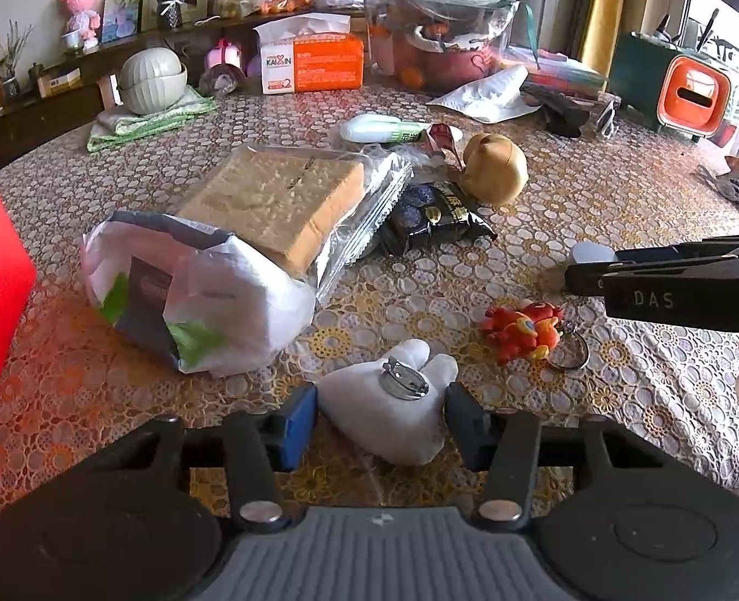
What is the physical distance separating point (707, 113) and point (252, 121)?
71.2 centimetres

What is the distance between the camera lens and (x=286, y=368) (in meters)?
0.186

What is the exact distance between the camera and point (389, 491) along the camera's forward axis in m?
0.146

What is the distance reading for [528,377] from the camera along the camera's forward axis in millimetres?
184

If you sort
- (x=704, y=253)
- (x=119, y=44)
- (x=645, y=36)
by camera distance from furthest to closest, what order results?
1. (x=119, y=44)
2. (x=645, y=36)
3. (x=704, y=253)

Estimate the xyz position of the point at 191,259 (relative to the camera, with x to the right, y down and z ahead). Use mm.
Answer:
(-69, -16, 148)

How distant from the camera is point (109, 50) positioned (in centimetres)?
124.5

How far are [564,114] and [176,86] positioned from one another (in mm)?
462

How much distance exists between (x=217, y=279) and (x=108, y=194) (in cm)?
24.4

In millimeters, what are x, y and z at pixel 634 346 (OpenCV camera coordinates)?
(151, 27, 197)

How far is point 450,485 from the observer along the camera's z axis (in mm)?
148

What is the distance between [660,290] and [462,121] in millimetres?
350

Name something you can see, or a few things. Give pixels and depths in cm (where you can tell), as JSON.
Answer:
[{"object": "tin", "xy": [590, 252]}, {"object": "tan plush", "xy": [497, 168], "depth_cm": 25.4}, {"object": "orange tissue box", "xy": [309, 64], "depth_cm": 44.4}, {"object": "white plastic bag", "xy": [195, 301], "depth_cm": 15.6}, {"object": "cracker pack", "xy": [282, 198], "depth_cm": 22.1}, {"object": "white plush rabbit brooch", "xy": [364, 413], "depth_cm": 14.6}]

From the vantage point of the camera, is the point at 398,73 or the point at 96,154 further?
the point at 398,73

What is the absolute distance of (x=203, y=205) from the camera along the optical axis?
0.234 metres

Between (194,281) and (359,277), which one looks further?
(359,277)

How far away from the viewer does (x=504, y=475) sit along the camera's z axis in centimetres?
7.1

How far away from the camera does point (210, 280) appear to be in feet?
0.497
